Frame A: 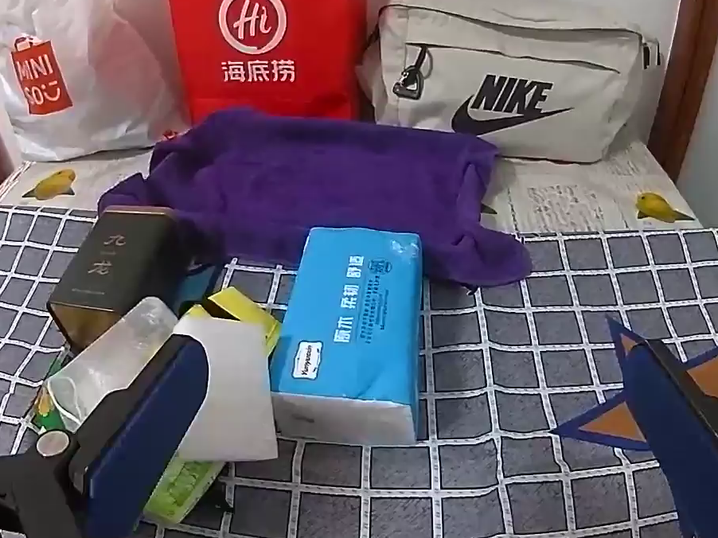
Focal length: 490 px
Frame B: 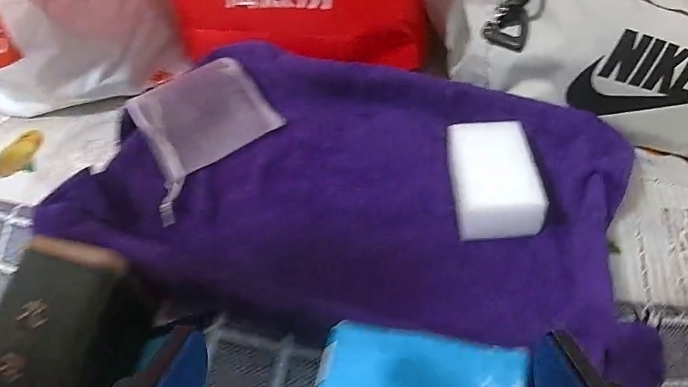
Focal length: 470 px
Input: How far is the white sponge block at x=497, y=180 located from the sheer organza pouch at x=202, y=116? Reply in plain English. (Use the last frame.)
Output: From the white sponge block at x=497, y=180 to the sheer organza pouch at x=202, y=116 it is 22.6 centimetres.
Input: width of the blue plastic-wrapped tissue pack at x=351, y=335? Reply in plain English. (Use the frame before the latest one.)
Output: The span of the blue plastic-wrapped tissue pack at x=351, y=335 from edge to edge is 8.8 centimetres.
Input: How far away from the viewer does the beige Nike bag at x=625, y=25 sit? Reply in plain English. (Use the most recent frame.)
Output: The beige Nike bag at x=625, y=25 lies at roughly 28.4 centimetres from the camera.
